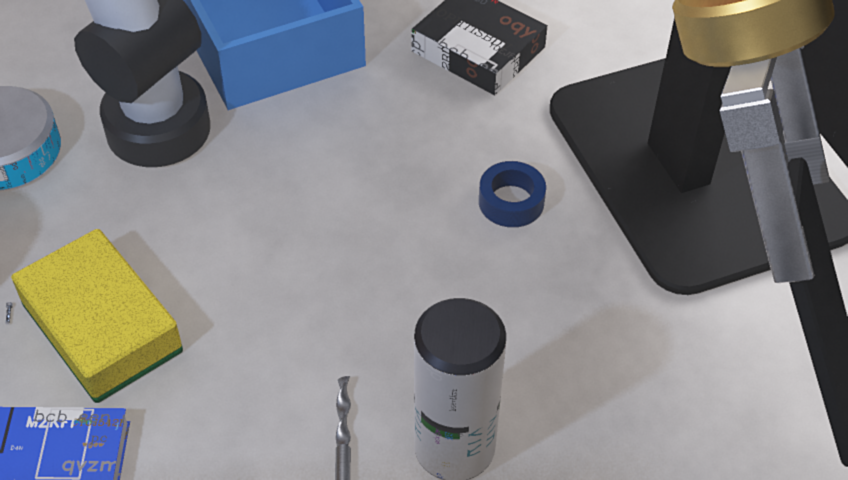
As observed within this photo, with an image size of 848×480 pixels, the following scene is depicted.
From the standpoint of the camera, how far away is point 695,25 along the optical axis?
1.872ft

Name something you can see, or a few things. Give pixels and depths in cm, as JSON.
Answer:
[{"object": "box", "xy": [479, 41], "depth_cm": 102.8}, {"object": "phone", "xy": [822, 309], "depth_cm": 62.8}]

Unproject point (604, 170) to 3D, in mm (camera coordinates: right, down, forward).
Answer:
(138, -53, 962)

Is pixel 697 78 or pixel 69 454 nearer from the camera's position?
pixel 69 454

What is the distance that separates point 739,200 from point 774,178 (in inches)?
15.12

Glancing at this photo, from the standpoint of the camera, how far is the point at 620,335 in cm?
87.9

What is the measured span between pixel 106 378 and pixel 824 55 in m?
0.500

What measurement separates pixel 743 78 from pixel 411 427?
1.216ft

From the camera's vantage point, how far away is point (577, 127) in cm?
99.0

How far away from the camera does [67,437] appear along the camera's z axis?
80.7 cm

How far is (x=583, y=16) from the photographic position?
3.566 feet

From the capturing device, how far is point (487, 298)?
2.948 feet

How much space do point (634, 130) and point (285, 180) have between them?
0.275 metres

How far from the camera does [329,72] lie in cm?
103.3

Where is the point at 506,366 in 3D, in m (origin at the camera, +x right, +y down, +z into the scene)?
(0.056, 0.087, 0.863)

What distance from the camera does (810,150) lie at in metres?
0.663

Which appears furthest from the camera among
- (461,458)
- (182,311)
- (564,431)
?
(182,311)

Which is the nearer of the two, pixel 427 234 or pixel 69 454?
pixel 69 454
